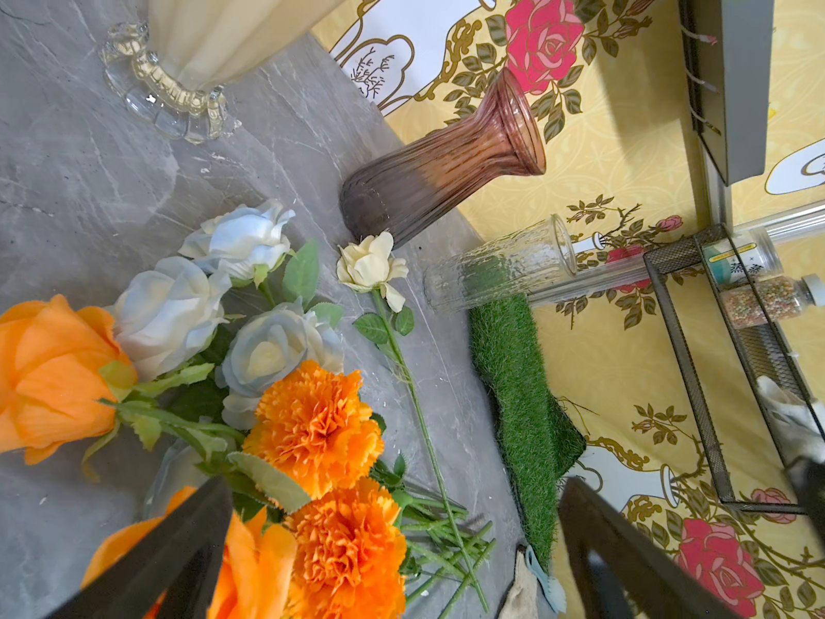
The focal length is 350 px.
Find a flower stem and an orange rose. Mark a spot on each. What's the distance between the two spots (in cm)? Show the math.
Flower stem: pixel (382, 310), depth ≈ 41.9 cm
Orange rose: pixel (25, 385), depth ≈ 14.0 cm
Difference in the image plane ≈ 14.1 cm
Depth difference = 41.9 − 14.0 = 27.9 cm
Distance = √(difference in the image plane² + depth difference²) = √(14.1² + 27.9²) = 31.3 cm
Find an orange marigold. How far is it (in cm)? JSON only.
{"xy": [317, 435], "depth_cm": 18.4}
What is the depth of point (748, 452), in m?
0.579
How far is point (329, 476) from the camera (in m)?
0.177
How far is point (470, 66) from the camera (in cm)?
51.9
